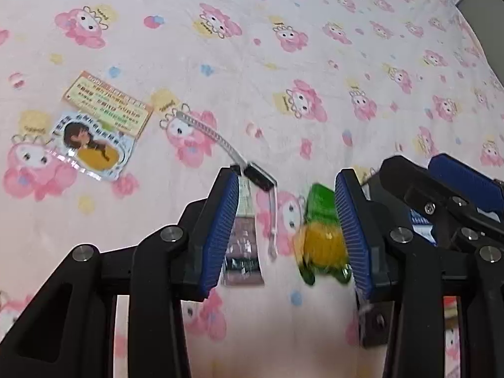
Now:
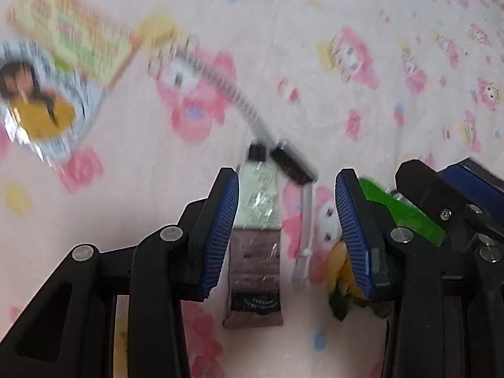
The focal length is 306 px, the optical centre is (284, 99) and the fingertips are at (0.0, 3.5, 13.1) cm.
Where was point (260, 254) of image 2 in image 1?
[240, 233]
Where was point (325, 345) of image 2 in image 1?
[301, 302]
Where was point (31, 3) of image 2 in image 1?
[77, 88]
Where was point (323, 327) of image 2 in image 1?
[297, 288]
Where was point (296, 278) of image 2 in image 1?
[271, 252]
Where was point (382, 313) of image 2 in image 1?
[344, 279]
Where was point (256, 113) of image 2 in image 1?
[231, 147]
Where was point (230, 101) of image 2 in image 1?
[214, 141]
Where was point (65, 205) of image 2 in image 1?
[117, 206]
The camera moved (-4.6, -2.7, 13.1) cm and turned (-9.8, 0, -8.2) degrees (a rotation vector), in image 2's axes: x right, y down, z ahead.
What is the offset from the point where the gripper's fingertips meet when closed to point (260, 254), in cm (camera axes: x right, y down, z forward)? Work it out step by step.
Match in image 1: (240, 233)
Lens distortion: large, but it has little effect on this depth
With the camera's turn undone = (240, 233) rotated by (9.8, 0, 8.2) degrees = (228, 168)
Disparity in y = 168 − 254 = -86 px
Pixels from centre = 168 − 99 = 69 px
Depth = (focal length × move down − pixels from centre × move ahead) / disparity = (306 × (-2.7) − 69 × 13.1) / (-86) = (-826.2 − 903.9) / (-86) = -1730.1 / (-86) = 20.1 cm
Right of the camera ≈ -1.8 cm
Down from the camera ≈ 11.3 cm
Offset = (right, down, depth) − fingertips = (-1.8, 11.3, 20.1) − (0.0, 3.5, 13.1) = (-1.8, 7.8, 7.0) cm
Between the fingers? no
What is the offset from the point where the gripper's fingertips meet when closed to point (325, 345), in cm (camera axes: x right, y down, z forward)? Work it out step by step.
Match in image 1: (301, 302)
Lens distortion: too large to triangulate
Estimated depth ≈ 19.1 cm
Right of the camera ≈ 3.4 cm
Down from the camera ≈ 20.5 cm
Offset = (right, down, depth) − fingertips = (3.4, 20.5, 19.1) − (0.0, 3.5, 13.1) = (3.4, 17.0, 6.0) cm
Between the fingers? no
